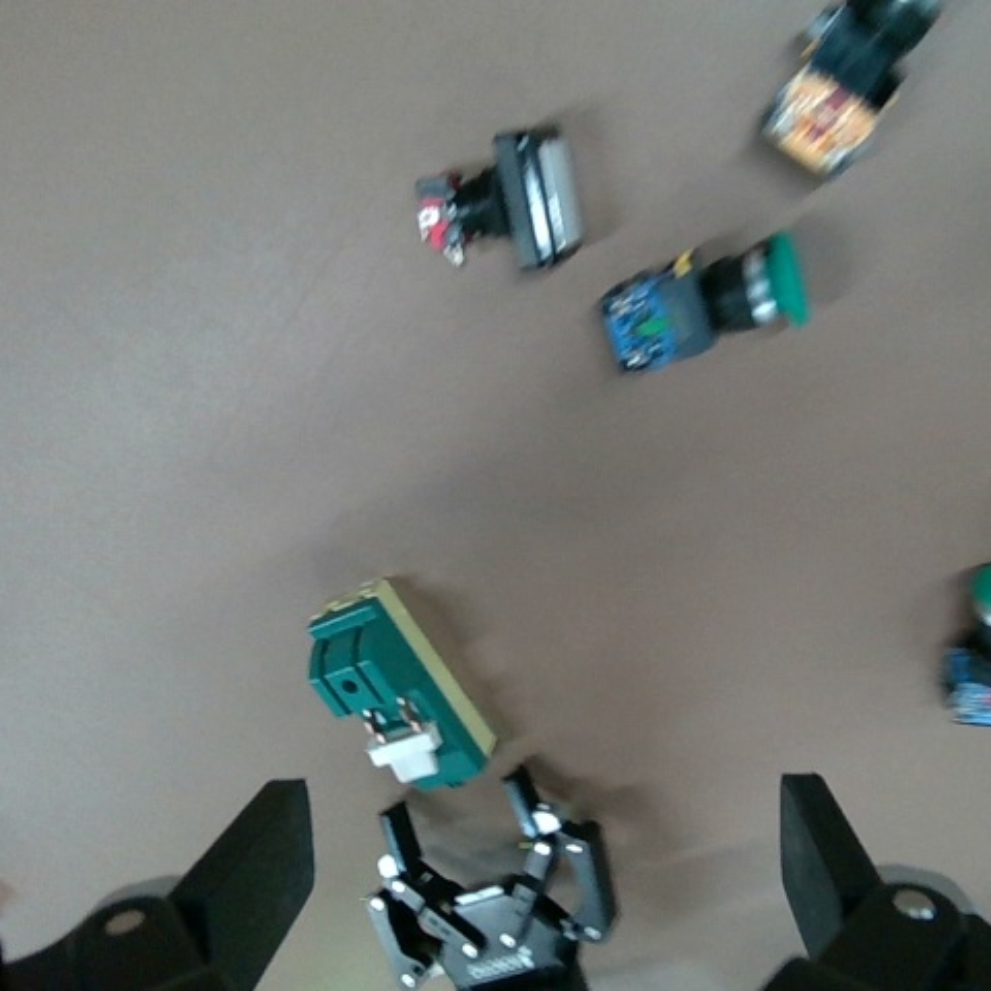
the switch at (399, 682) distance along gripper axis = 9.4 inches
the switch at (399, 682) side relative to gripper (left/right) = Left
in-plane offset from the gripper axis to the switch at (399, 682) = Left 3.5 inches and down 2.4 inches
